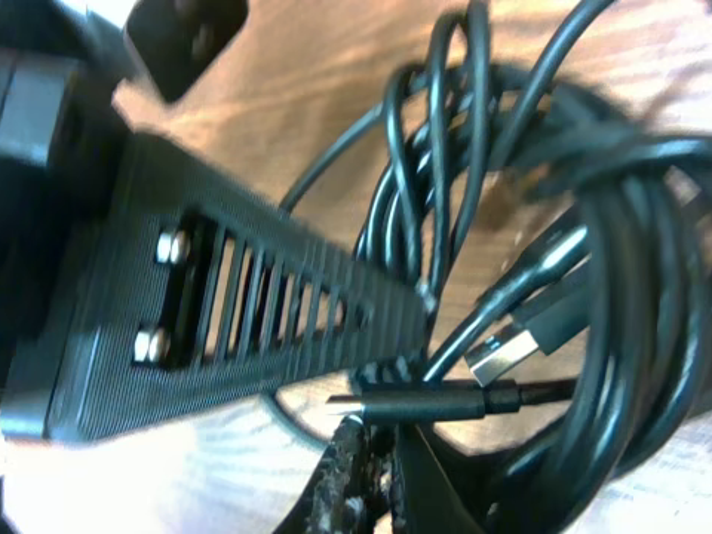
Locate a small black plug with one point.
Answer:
(420, 401)

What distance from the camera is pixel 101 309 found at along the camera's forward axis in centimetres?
10.0

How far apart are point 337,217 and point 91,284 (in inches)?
5.31

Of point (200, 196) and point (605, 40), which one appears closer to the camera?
point (200, 196)

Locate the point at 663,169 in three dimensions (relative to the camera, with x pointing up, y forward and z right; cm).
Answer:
(2.0, 9.3, 6.3)

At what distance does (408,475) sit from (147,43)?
0.117 meters

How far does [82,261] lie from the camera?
0.329ft

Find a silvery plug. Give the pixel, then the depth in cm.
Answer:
(508,353), 11.3 cm

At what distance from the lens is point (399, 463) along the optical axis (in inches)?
2.85

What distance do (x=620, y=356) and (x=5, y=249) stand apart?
0.111 m

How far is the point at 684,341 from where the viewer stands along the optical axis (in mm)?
89

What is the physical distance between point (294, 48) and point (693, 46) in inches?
7.04

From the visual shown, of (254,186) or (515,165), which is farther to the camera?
(254,186)

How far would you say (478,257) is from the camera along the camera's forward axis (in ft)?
0.571

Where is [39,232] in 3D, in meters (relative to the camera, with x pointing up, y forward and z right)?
(0.006, 0.093, -0.058)

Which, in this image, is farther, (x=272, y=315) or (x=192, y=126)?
(x=192, y=126)

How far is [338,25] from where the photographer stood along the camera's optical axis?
8.77 inches

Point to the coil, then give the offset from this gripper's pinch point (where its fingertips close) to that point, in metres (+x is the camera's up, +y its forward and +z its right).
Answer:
(634, 267), offset (0.034, -0.005, 0.047)

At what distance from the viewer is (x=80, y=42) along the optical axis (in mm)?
127

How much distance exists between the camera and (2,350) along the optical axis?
94mm
